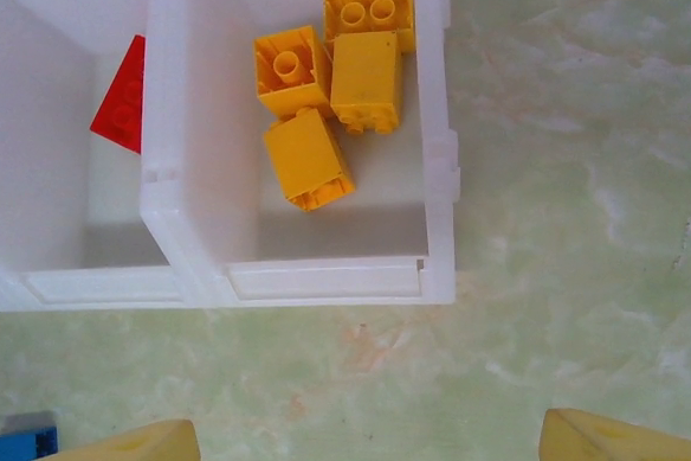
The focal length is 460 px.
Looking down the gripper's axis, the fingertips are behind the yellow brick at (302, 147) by 16.3 centimetres.
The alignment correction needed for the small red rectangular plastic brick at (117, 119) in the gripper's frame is 14.5 centimetres to the left and 3.2 centimetres up.
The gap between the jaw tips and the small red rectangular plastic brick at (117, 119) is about 25.7 centimetres.
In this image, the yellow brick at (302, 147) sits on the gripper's left.
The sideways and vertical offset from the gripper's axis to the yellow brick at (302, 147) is 3.1 centimetres to the left and 2.4 centimetres up.
